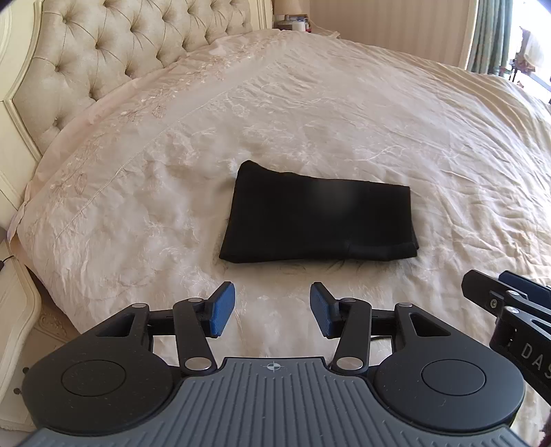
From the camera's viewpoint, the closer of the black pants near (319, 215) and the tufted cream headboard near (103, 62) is the black pants.
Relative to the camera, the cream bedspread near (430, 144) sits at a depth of twenty-two inches.
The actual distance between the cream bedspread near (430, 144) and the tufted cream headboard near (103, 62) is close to forty-two inches.
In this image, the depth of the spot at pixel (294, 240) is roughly fifteen inches.
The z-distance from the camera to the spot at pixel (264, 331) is twelve inches.
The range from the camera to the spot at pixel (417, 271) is fourteen inches.
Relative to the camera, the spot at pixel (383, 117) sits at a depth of twenty-five inches.
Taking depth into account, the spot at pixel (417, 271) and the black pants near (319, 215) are seven inches apart.
